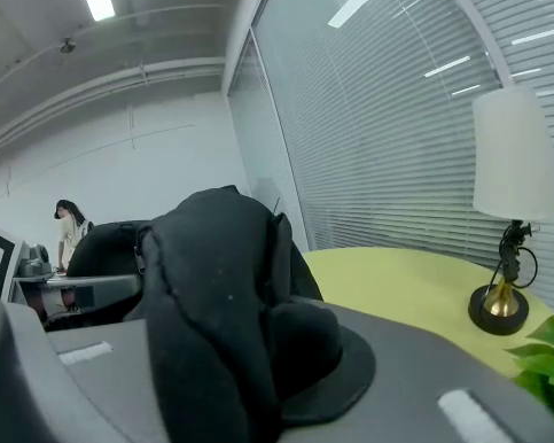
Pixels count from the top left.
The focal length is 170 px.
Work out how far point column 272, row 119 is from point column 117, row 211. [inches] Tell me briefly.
Measured point to point, point column 272, row 119 and point column 117, row 211 are 86.3 in apart.
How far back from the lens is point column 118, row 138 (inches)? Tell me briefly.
Measured from the camera, point column 118, row 138 is 64.1 in away.
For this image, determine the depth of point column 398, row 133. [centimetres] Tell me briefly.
The camera sees point column 398, row 133 at a depth of 47.1 cm.
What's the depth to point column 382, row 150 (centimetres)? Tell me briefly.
Seen from the camera, point column 382, row 150 lies at a depth of 54.8 cm.
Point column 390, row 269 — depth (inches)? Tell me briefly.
The estimated depth of point column 390, row 269 from the camera is 19.4 in.
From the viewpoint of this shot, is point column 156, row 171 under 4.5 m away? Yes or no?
yes
